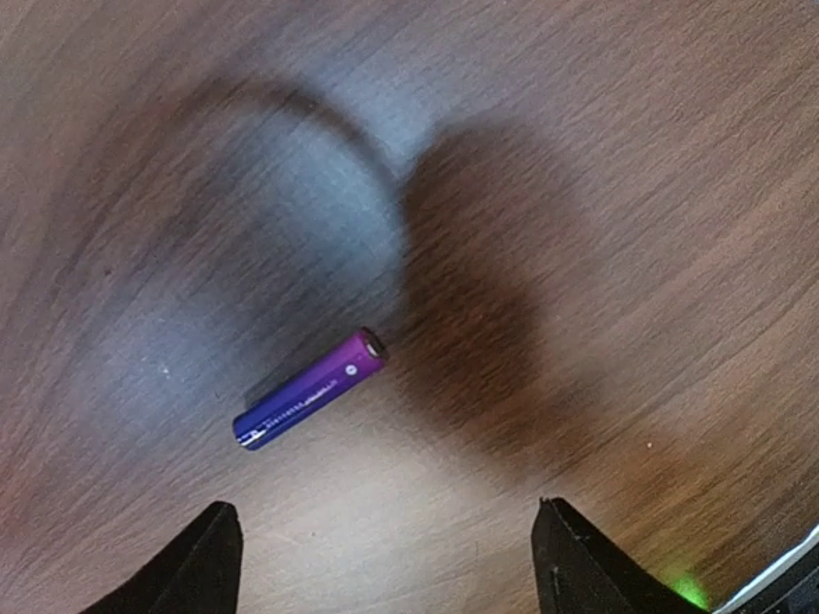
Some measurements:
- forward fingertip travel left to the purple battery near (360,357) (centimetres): 2.6
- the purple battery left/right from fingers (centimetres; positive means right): -0.6
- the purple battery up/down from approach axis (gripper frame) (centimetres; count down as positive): -2.9
